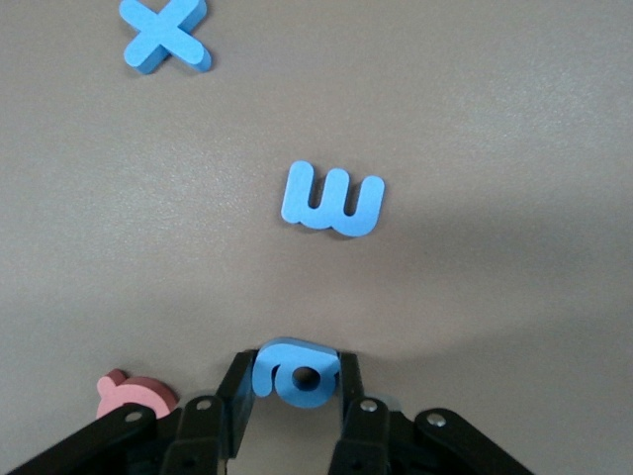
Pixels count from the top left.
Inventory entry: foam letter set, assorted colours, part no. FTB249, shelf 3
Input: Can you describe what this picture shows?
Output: A black gripper holds a blue letter-shaped piece over a plain grey-brown surface, with two more blue pieces and a partly hidden pink one nearby.
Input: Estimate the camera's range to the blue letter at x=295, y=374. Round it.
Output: 0.16 m
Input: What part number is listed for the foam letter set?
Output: FTB249
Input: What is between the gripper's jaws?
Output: A blue letter-shaped piece
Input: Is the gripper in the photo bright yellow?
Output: No, the gripper is black.
